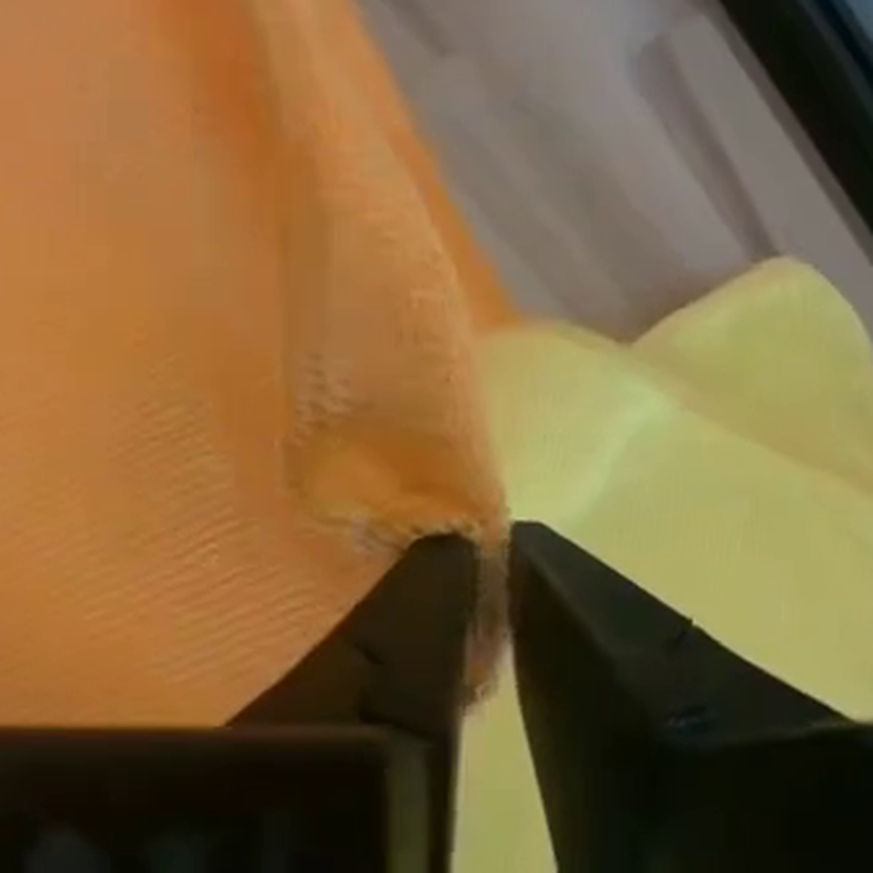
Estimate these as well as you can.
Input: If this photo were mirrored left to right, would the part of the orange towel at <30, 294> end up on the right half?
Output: yes
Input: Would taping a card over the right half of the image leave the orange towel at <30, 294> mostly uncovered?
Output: yes
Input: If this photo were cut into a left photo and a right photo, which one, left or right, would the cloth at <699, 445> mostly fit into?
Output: right
